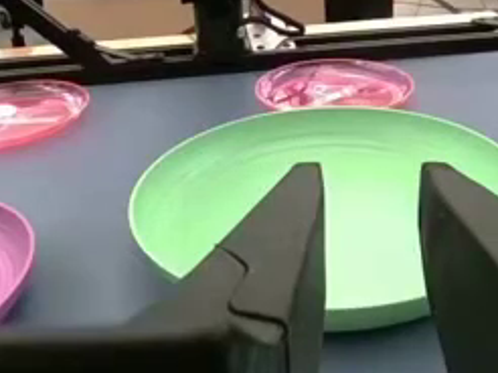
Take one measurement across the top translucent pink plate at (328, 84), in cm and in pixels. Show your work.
True size: about 16.3 cm
Edges: (255, 85), (411, 82)
Size in pixels = sqrt((411 - 255)^2 + (85 - 82)^2) = 156 px
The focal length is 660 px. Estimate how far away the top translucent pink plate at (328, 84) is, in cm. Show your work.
Depth = focal length * true size / size in pixels = 660 * 16.3 / 156 = 69.0 cm
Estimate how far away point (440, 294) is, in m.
0.093
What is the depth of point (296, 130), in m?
0.528
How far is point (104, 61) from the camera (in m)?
0.756
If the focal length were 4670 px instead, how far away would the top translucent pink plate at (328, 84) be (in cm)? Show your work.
Depth = focal length * true size / size in pixels = 4670 * 16.3 / 156 = 488.0 cm
